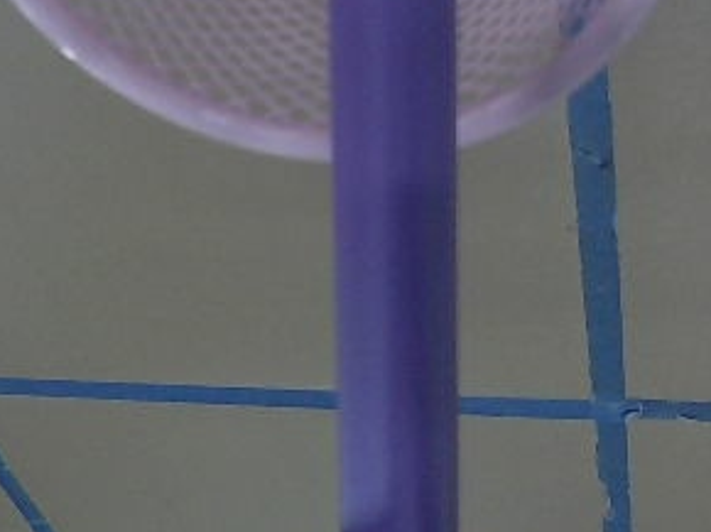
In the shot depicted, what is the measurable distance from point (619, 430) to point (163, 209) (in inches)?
6.22

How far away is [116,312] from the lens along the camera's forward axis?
36.5cm

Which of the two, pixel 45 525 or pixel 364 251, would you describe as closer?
pixel 364 251

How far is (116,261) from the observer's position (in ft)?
1.133

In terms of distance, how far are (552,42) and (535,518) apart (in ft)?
0.952

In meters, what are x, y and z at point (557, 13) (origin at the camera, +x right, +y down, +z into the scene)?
(0.027, -0.033, 0.150)

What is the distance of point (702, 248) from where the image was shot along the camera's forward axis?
0.298 m

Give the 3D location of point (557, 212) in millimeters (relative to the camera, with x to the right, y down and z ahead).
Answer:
(52, -14, 297)

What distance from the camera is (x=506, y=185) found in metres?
0.293

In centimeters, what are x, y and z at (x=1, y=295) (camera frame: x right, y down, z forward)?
(-11.6, 1.0, 36.9)

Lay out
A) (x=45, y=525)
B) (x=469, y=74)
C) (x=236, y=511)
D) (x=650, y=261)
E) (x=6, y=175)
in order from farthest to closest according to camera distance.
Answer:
1. (x=45, y=525)
2. (x=236, y=511)
3. (x=6, y=175)
4. (x=650, y=261)
5. (x=469, y=74)

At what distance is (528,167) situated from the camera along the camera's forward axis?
0.944 ft

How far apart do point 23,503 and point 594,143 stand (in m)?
0.309

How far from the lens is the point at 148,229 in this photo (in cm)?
33.2

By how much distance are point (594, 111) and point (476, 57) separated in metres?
0.117

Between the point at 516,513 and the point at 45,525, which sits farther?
the point at 45,525

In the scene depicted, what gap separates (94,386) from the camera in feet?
1.310

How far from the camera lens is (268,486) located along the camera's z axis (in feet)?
1.408

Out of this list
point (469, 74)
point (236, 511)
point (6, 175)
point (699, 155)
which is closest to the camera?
point (469, 74)

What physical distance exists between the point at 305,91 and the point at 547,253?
0.512 feet

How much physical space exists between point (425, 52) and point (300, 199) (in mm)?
193

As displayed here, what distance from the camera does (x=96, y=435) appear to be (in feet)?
1.394

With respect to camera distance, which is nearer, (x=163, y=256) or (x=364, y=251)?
(x=364, y=251)
